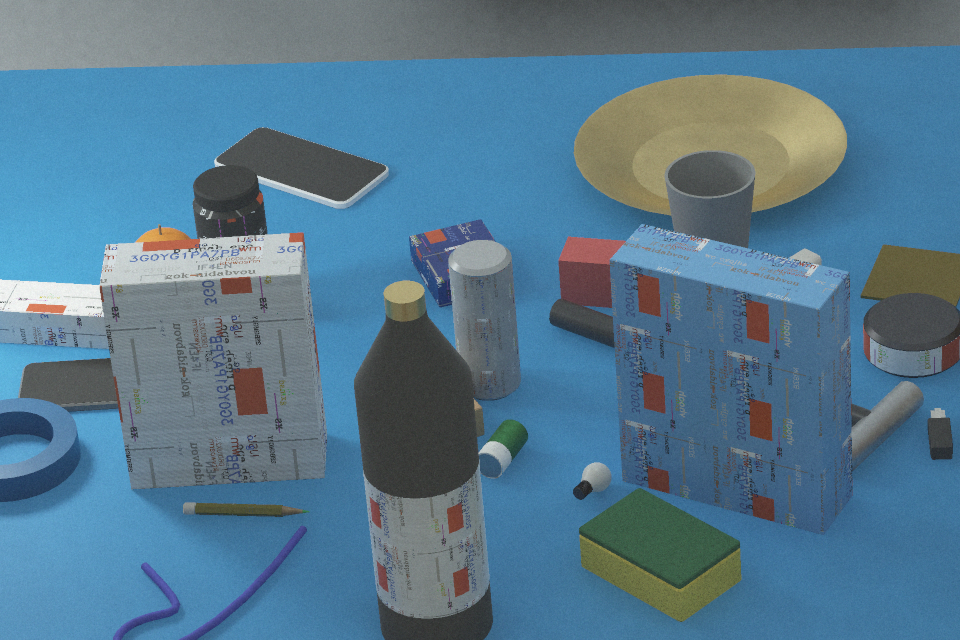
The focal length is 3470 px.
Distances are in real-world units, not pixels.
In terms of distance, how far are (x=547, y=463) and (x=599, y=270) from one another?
23.5 cm

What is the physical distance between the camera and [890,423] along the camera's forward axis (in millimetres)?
2850

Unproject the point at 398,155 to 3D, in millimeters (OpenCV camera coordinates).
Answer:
(-77, -156, 3293)

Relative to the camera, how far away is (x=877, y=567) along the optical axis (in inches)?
107.34

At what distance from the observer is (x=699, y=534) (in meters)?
2.713

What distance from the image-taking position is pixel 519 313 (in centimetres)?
305.7

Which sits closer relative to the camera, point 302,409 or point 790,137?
point 302,409

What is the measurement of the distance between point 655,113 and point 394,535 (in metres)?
0.810

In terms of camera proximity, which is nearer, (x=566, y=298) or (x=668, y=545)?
(x=668, y=545)

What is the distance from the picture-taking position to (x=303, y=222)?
3206 millimetres

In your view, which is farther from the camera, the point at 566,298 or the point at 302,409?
the point at 566,298

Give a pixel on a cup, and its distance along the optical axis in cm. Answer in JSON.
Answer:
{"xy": [712, 195], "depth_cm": 307.0}

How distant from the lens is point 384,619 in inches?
105.50

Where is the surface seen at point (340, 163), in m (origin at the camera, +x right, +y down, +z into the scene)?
(-0.132, -0.148, 3.272)

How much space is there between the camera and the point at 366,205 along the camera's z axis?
322.3cm

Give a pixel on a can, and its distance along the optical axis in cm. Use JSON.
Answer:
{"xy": [912, 335], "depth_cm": 292.5}

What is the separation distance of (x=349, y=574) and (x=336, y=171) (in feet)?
1.977

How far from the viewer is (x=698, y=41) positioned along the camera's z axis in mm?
4813

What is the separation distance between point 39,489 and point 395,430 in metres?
0.452
